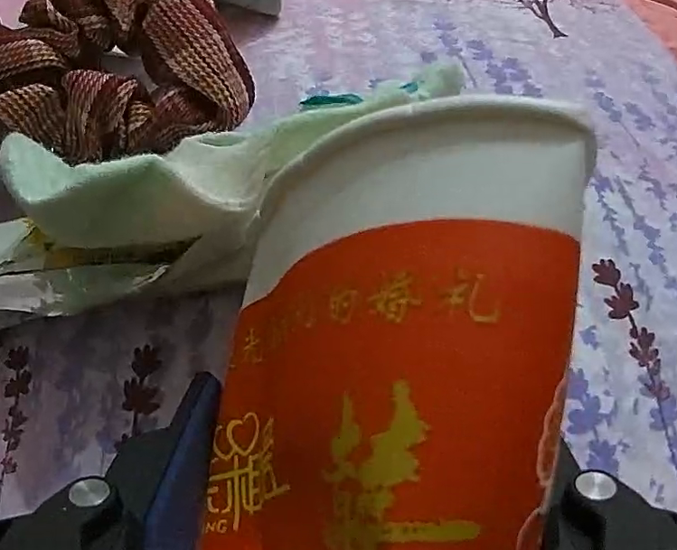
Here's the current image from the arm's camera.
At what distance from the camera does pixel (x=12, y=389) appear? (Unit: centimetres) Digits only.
13.2

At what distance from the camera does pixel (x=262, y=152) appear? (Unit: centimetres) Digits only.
13.3

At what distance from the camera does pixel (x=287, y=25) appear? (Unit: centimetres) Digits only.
23.1

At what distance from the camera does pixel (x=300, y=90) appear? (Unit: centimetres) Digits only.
20.1

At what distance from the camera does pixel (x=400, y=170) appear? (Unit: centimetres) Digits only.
7.4

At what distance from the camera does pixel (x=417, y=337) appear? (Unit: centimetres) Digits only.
6.7

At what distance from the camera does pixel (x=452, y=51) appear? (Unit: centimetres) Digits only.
21.4

